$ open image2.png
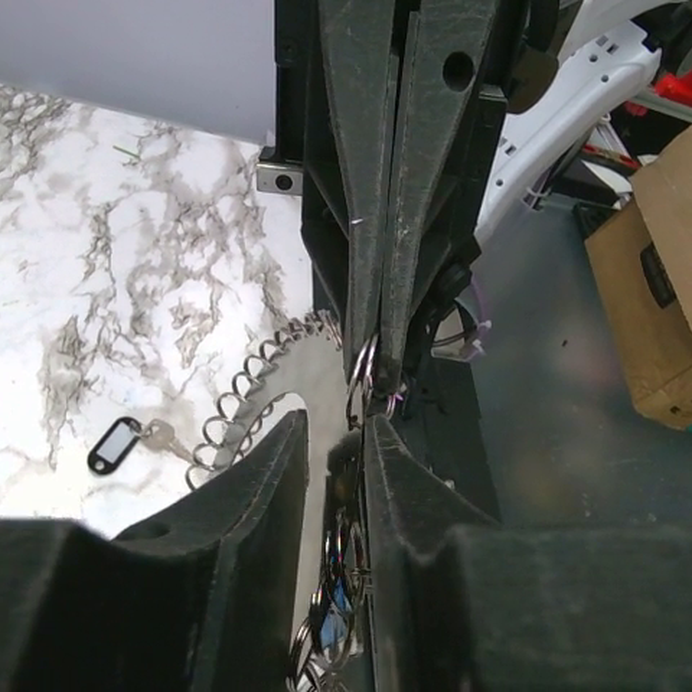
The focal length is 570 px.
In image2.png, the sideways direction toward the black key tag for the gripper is left.
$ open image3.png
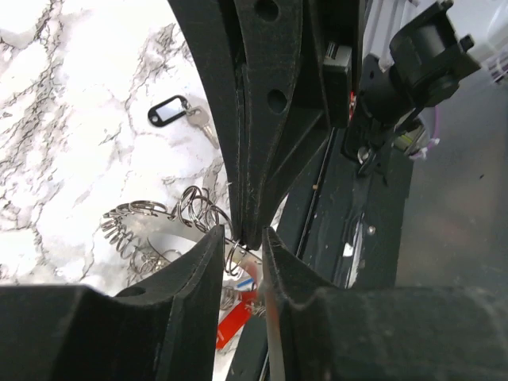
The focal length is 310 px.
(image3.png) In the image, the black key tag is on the left.
